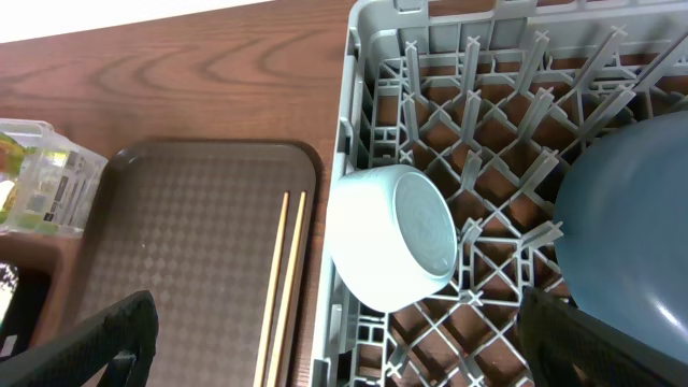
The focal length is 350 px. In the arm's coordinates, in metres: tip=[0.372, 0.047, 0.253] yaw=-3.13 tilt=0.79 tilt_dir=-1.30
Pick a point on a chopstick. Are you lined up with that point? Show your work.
Chopstick: pixel (266, 338)
Where the gripper would land if lowered vertically: (410, 313)
Error right in the picture ≈ -0.146 m
Error up in the picture ≈ -0.025 m
Picture right, in the arm's axes = (cos(yaw), sin(yaw)) = (cos(-3.13), sin(-3.13)) = (-1.000, -0.012)
Picture up, in the arm's axes = (-sin(yaw), cos(yaw)) = (0.012, -1.000)
Move = error right × picture right + error up × picture up = -0.146 × (-1.000, -0.012) + (-0.025) × (0.012, -1.000) = (0.146, 0.027) m
Target = tip + move = (0.372, 0.047) + (0.146, 0.027) = (0.518, 0.074) m
Length of the move = √(0.146² + 0.027²) = 0.148 m
Lined up (within 0.02 m)? 0.148 ≥ 0.02, so no
